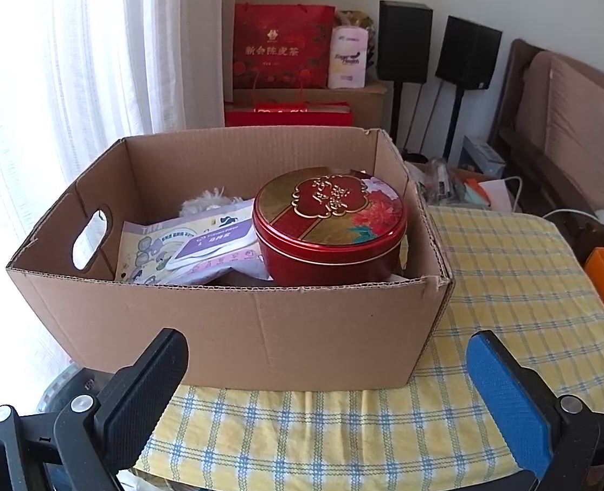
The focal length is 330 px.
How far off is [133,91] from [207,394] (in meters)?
0.361

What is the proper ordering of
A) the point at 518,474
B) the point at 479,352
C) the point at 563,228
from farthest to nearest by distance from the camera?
the point at 563,228
the point at 518,474
the point at 479,352

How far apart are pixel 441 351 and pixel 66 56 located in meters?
0.520

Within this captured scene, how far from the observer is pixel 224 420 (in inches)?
9.88

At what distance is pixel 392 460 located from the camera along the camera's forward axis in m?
0.223

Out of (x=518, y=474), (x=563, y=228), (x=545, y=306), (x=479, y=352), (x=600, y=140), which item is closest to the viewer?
(x=479, y=352)

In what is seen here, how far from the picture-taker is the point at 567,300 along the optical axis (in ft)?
1.127

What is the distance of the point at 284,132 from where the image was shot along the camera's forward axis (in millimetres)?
379

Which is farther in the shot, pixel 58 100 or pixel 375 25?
pixel 375 25

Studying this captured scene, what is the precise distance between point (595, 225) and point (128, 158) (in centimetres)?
86.6

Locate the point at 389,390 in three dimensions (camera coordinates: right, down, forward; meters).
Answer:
(0.077, 0.132, 0.275)

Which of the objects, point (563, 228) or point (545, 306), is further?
point (563, 228)

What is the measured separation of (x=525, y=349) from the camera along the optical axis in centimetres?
29.6

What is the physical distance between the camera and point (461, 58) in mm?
818

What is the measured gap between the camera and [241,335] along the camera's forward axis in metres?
0.212

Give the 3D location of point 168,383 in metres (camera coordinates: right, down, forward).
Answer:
(-0.041, 0.041, 0.090)

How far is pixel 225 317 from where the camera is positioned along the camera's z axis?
0.199m

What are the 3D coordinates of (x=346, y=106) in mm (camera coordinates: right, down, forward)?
(99, -317, 713)

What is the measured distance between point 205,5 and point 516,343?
65.0 cm

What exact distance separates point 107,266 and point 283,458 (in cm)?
29.1

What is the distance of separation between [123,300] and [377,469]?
8.81 inches

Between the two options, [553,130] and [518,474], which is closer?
[518,474]

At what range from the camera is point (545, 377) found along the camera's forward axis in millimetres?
263
